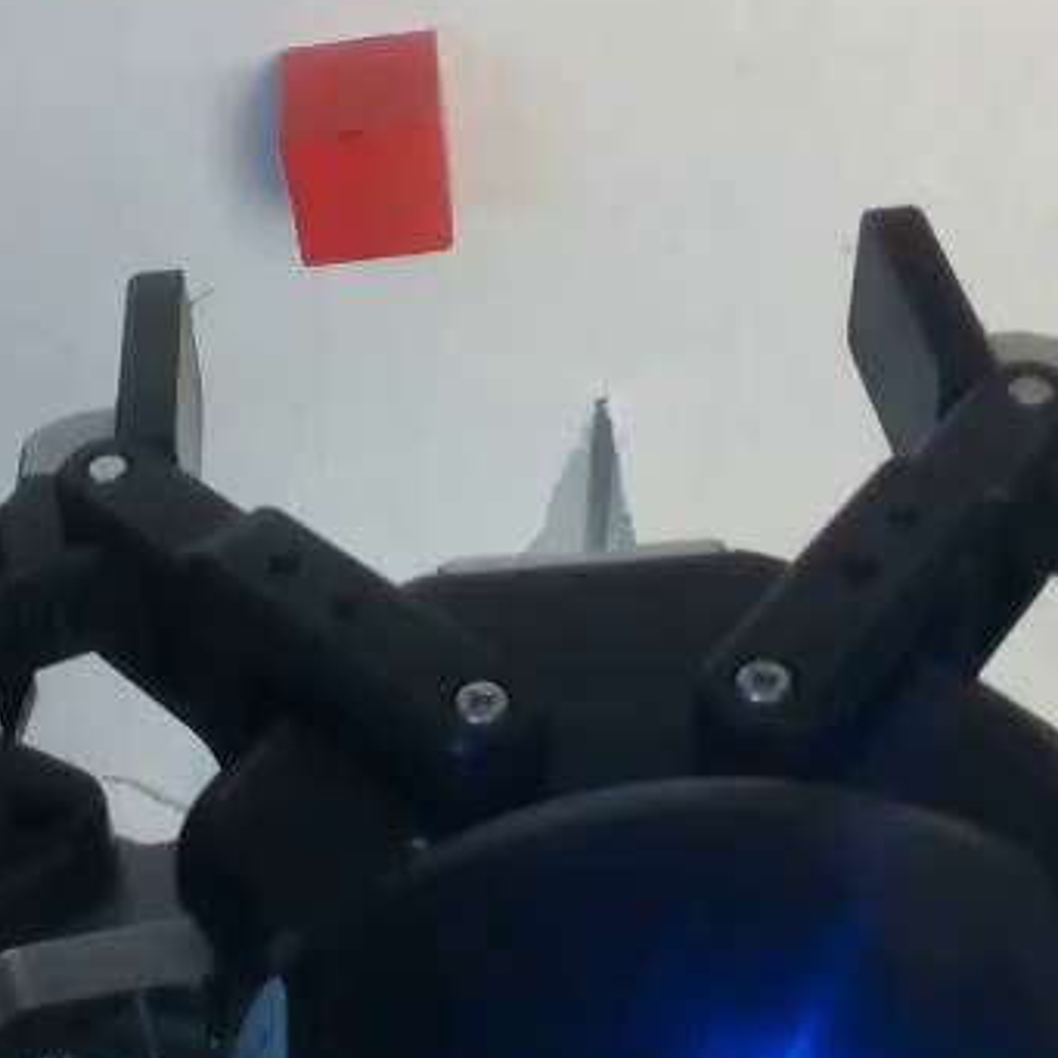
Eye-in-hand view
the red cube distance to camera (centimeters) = 57
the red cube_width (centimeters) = 5
